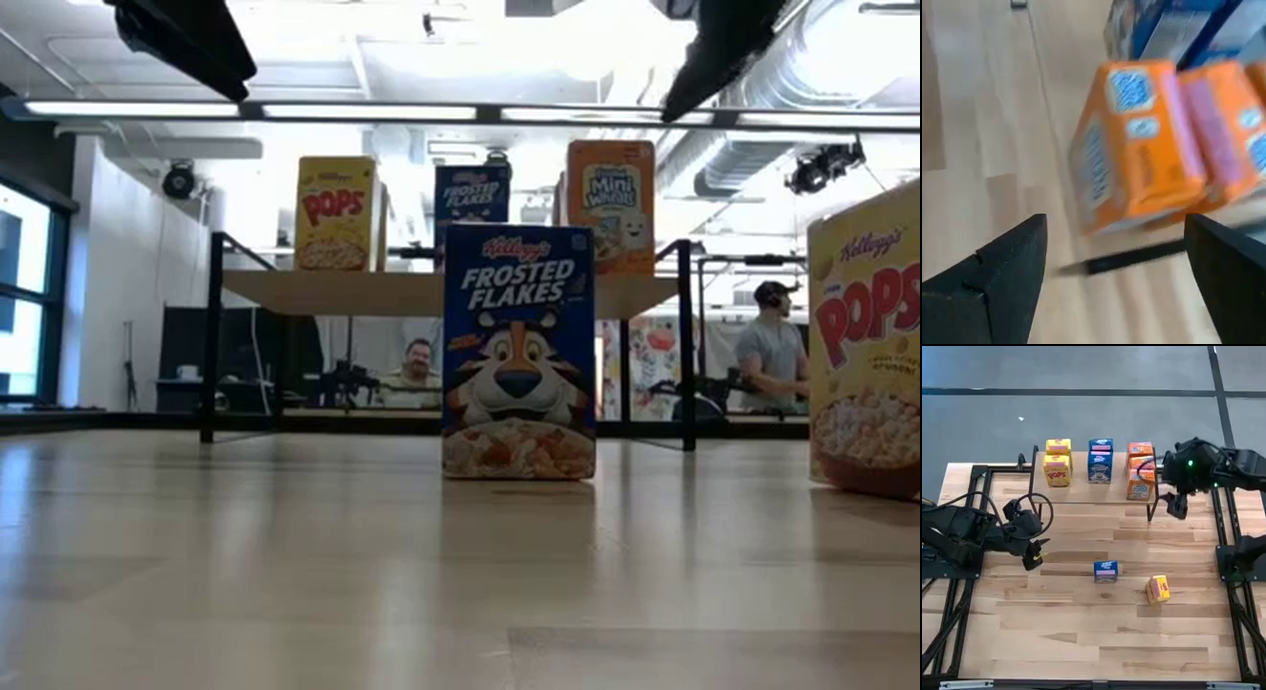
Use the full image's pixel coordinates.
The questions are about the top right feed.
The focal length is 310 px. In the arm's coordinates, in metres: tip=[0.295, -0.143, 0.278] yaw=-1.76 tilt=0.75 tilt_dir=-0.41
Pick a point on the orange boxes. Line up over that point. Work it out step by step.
Orange boxes: pixel (1137, 143)
Where the gripper would land: (1051, 271)
Gap right in the image ≈ 0.015 m
Gap up in the image ≈ 0.040 m
Image right, in the arm's axes = (cos(yaw), sin(yaw)) = (cos(-1.76), sin(-1.76)) = (-0.188, -0.982)
Image up, in the arm's axes = (-sin(yaw), cos(yaw)) = (0.982, -0.188)
Move = gap right · image right + gap up · image up = 0.015 · (-0.188, -0.982) + 0.040 · (0.982, -0.188) = (0.036, -0.022) m
New position = tip + move = (0.295, -0.143) + (0.036, -0.022) = (0.331, -0.165) m
Distance to move = √(0.036² + (-0.022)²) = 0.042 m
Lined up before the move (within 0.02 m)? 0.042 ≥ 0.02, so no
